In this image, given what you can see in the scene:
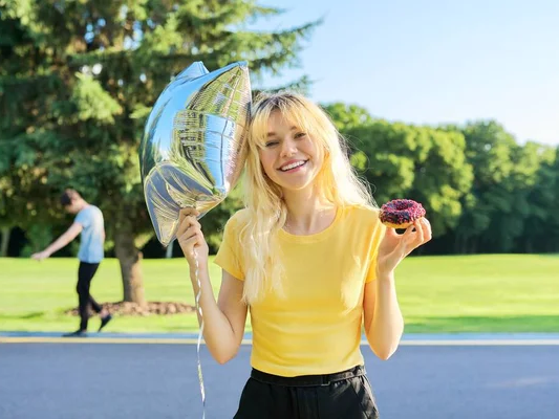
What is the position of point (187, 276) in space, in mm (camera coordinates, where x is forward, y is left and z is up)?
(22656, 2932, -2115)

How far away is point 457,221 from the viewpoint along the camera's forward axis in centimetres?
4791

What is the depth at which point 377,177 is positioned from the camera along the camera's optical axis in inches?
1735

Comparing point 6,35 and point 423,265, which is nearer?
point 6,35

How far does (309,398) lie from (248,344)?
5.35 m

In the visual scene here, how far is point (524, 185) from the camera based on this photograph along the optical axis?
51846mm

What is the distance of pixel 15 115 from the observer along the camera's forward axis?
10.6m

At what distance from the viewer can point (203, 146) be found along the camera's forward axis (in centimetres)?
211

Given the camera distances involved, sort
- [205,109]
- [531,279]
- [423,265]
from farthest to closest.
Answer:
1. [423,265]
2. [531,279]
3. [205,109]

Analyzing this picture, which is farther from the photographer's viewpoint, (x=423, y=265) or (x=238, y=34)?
(x=423, y=265)

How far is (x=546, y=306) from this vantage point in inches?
493

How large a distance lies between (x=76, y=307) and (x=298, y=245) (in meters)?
10.2

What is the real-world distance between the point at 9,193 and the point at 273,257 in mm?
9905

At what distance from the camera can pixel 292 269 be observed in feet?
6.28

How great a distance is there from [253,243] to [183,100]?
49 centimetres

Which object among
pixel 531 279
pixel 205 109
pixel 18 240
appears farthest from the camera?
pixel 18 240

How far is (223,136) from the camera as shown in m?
2.08

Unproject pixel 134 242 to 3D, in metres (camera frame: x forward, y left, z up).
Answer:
(11.72, 2.38, -0.54)

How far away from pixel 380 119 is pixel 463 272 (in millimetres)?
25722

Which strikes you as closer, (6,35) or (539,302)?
(6,35)

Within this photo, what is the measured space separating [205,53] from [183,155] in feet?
27.2

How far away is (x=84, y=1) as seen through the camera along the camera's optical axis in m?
10.2

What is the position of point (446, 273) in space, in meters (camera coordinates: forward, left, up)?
(23.38, -5.48, -2.12)
